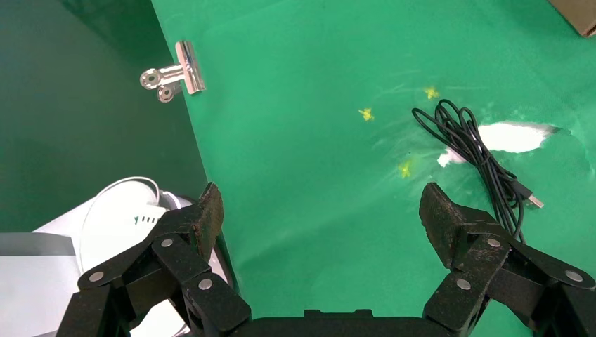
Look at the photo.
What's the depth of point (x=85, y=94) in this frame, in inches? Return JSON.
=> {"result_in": 39.4}
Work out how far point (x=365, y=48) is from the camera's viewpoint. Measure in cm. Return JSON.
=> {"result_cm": 33.2}
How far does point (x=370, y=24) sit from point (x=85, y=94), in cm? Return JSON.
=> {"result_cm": 103.2}
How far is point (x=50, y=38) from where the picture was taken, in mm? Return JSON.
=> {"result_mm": 1079}
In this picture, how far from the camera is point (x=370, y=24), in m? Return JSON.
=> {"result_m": 0.339}
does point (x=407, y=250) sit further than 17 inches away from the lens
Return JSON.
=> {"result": false}
